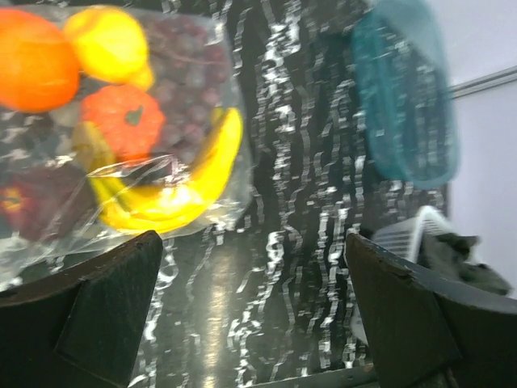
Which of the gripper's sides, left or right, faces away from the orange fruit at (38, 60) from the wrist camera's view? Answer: right
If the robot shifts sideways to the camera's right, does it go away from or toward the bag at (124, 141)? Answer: away from
